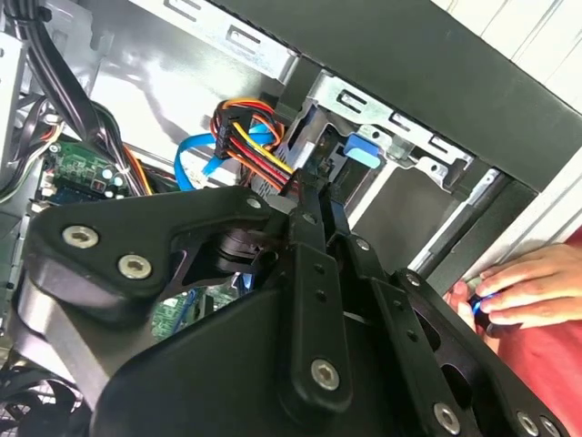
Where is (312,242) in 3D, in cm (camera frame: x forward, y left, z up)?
(11.0, -0.7, -0.8)

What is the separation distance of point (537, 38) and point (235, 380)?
37.2 centimetres

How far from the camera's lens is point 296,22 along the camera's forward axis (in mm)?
122

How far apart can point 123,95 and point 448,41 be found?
25.3cm

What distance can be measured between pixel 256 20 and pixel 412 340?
11.0 centimetres

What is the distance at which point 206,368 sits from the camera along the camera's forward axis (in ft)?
0.209

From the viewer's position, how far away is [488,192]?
0.172m

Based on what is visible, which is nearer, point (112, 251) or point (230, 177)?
point (112, 251)

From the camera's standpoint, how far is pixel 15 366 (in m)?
0.346

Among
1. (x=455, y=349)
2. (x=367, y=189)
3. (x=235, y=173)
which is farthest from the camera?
(x=235, y=173)

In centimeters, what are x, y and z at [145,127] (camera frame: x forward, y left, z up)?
(30.5, 12.2, 7.5)

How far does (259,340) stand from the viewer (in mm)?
74

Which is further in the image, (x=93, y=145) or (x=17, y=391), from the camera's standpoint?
(x=17, y=391)

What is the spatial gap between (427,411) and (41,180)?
0.332m

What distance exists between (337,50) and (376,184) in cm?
7.3

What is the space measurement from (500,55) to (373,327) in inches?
4.54

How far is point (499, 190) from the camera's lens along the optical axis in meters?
0.169

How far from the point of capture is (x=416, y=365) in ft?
0.254

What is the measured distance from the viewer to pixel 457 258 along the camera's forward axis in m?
0.185

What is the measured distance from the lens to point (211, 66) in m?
0.287

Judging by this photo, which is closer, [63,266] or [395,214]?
[63,266]

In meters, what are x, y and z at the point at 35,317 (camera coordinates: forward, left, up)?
(0.072, 0.051, -0.020)

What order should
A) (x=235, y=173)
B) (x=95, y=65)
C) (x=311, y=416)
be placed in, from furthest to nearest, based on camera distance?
(x=235, y=173)
(x=95, y=65)
(x=311, y=416)
